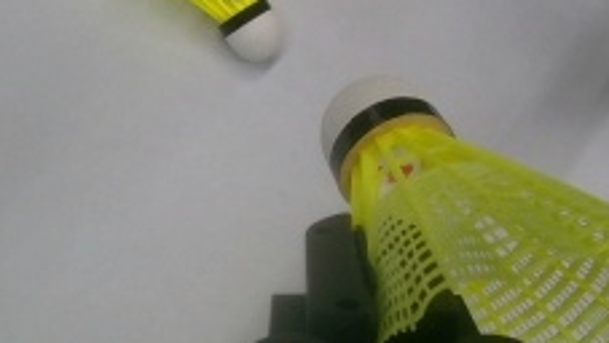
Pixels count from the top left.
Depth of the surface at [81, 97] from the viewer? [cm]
It's roughly 25.7 cm from the lens.
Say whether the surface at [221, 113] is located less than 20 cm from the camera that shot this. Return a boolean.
false
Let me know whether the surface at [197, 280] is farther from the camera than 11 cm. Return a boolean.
true
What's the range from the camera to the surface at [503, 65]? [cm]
Depth: 35.0 cm.
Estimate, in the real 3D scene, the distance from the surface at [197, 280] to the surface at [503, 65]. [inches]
They're about 8.7 in apart.
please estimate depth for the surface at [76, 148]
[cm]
It's roughly 25.0 cm from the lens.
